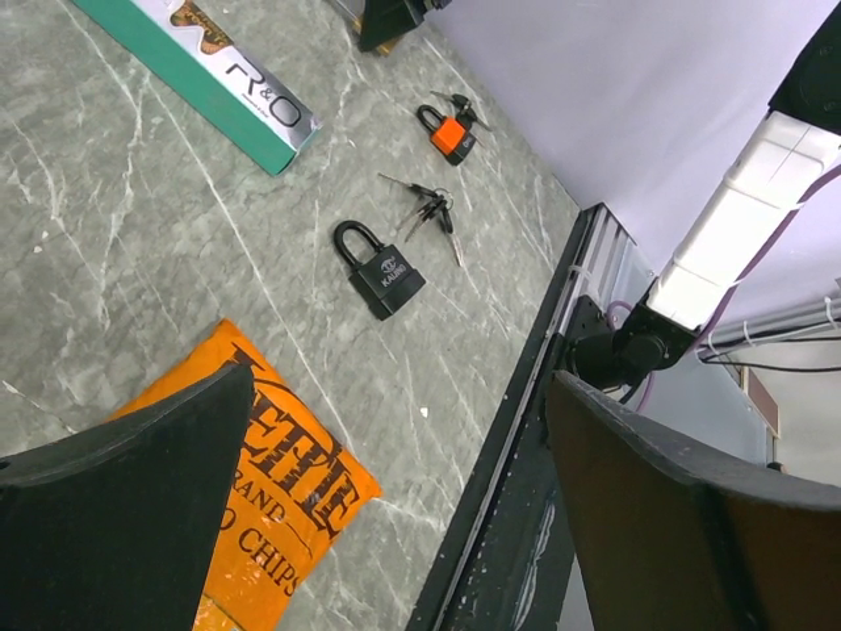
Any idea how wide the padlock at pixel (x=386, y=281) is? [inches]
1.9 in
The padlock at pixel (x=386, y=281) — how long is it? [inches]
3.4 in
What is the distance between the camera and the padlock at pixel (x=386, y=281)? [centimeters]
43.9 cm
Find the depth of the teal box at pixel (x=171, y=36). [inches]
14.2 in
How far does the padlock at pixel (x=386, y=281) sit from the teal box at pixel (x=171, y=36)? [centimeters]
23.8 cm
